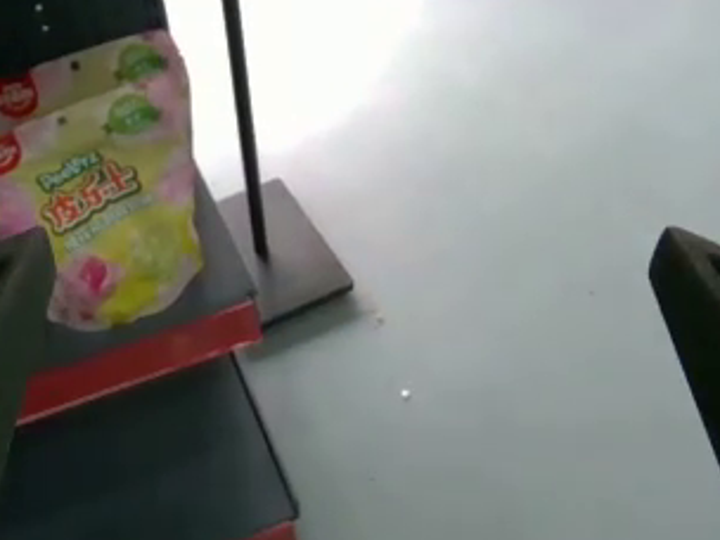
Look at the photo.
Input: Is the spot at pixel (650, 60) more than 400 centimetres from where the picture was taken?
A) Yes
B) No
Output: B) No
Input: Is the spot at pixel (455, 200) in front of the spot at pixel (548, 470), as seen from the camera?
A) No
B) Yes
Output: A) No
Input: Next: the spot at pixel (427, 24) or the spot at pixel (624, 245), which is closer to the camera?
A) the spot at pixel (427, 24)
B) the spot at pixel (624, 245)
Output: B) the spot at pixel (624, 245)
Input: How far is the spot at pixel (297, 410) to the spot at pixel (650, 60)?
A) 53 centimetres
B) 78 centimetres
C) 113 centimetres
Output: C) 113 centimetres
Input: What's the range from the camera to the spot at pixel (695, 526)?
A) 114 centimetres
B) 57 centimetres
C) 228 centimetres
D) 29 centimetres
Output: A) 114 centimetres
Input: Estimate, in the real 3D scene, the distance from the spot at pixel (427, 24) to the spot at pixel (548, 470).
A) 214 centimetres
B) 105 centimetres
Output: B) 105 centimetres
